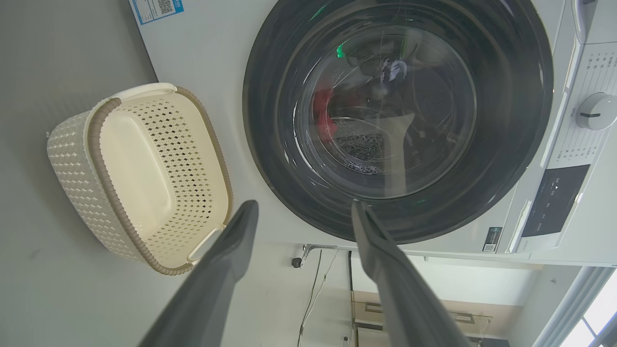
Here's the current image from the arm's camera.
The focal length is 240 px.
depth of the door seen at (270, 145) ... 41 cm.
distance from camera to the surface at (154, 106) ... 37 cm.
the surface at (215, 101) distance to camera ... 41 cm.
